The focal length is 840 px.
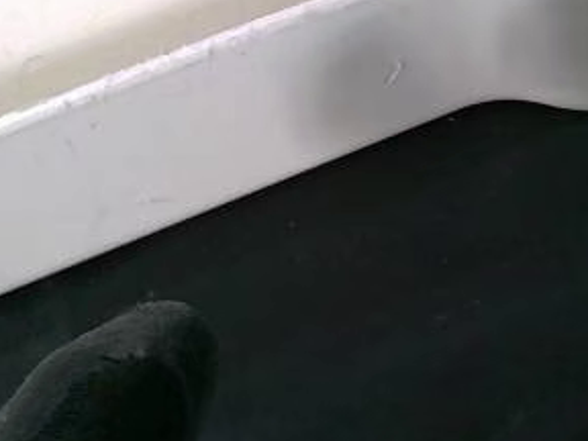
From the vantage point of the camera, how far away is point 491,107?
0.630 ft

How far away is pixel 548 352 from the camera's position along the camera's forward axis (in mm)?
151

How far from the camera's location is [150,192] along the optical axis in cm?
17.8

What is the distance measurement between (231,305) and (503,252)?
0.187ft

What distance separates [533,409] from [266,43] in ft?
0.276

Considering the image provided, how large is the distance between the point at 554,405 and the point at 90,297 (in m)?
0.100

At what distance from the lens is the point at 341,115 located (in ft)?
0.581

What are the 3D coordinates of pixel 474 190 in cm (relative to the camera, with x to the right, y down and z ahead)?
(4.0, -0.6, 17.8)

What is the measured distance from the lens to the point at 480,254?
16.8 centimetres

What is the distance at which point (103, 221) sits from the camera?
7.09 inches

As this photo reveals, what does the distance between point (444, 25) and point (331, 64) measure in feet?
0.079

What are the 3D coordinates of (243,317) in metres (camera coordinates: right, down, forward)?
(-0.010, 0.020, 0.173)

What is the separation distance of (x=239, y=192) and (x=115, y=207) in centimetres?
2.6

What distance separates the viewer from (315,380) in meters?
0.160

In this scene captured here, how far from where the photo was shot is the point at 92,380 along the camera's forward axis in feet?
0.256

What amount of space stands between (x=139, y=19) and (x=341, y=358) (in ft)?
0.326

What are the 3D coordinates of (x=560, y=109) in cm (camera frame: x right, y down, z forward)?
(6.1, -2.6, 18.5)

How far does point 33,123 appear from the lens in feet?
0.525
